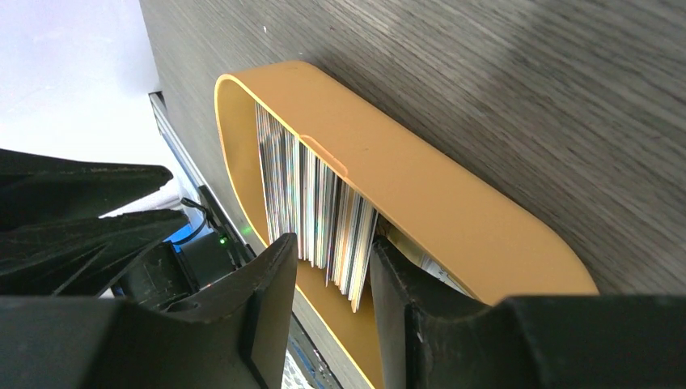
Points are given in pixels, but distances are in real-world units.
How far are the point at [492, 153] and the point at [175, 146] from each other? 55.6 centimeters
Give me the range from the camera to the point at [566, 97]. 8.8 centimeters
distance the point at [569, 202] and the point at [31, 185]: 21.0 centimeters
